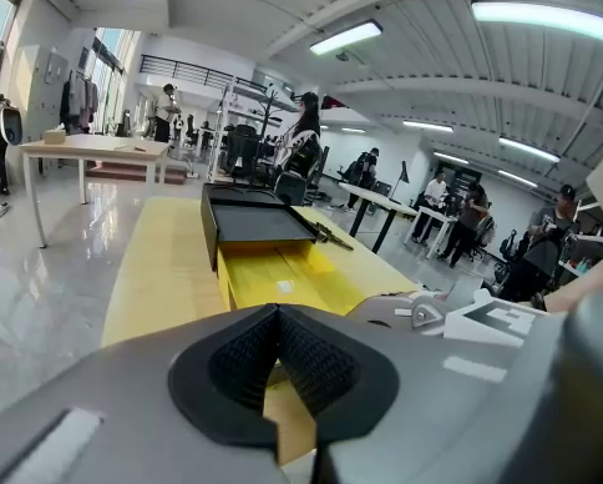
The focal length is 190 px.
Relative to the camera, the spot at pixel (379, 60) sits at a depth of 19.3 ft.
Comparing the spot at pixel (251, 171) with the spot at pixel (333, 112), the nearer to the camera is the spot at pixel (251, 171).
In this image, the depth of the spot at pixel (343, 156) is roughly 46.6 ft.
